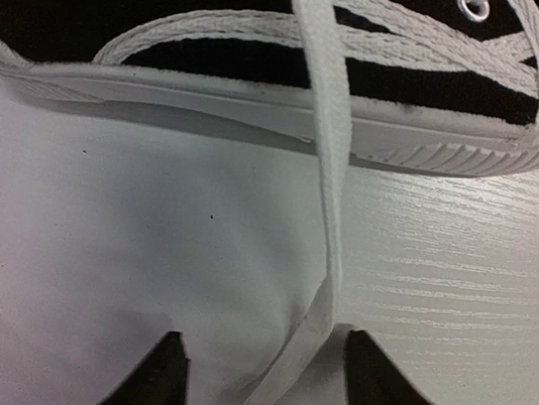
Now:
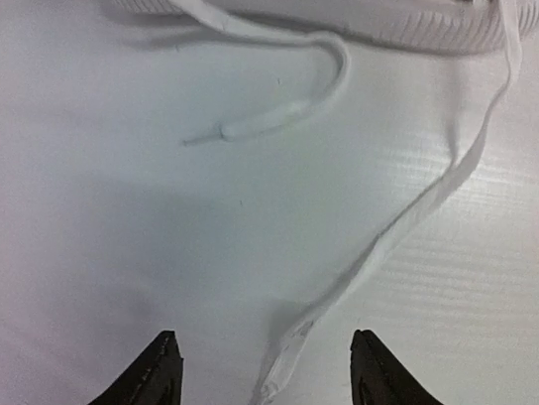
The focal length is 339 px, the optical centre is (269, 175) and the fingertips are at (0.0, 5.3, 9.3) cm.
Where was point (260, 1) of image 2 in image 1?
[170, 100]
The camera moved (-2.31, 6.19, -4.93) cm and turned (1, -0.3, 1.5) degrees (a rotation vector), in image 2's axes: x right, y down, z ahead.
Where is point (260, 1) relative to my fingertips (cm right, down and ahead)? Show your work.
Same point in image 1: (170, 100)
Lens distortion: too large to triangulate
Depth ≈ 14.4 cm
Right of the camera ≈ -0.4 cm
Down from the camera ≈ -8.1 cm
From the fingertips = (right, down, depth) - fingertips = (-0.4, -8.1, 14.4) - (0.0, 5.3, 9.3) = (-0.4, -13.4, 5.1) cm
Between the fingers? no
